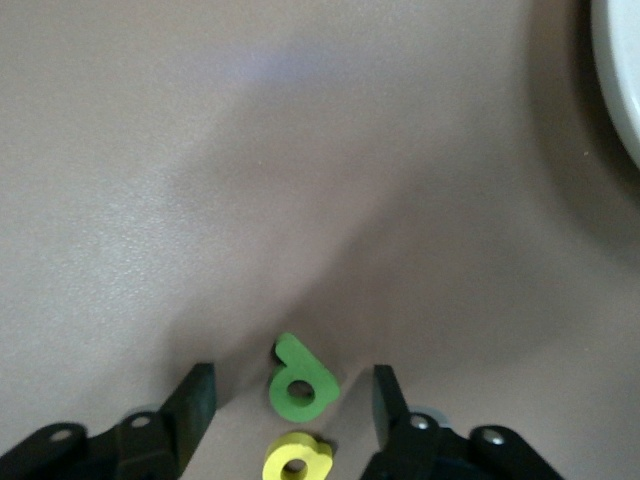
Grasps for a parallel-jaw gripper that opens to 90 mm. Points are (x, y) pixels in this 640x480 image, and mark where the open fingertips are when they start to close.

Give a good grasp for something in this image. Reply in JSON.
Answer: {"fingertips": [[248, 414], [340, 340]]}

